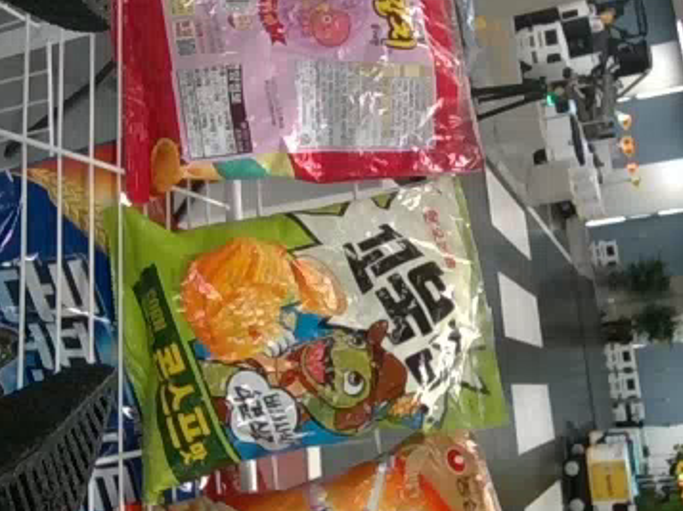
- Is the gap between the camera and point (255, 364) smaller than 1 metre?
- Yes.
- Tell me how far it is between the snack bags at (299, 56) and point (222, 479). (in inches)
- About 10 inches apart.
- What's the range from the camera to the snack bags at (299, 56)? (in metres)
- Roughly 0.48 metres from the viewpoint.
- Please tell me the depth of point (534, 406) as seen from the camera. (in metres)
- 5.69 metres, roughly.
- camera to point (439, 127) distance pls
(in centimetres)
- Roughly 51 centimetres from the viewpoint.
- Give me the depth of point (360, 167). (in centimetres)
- About 50 centimetres.
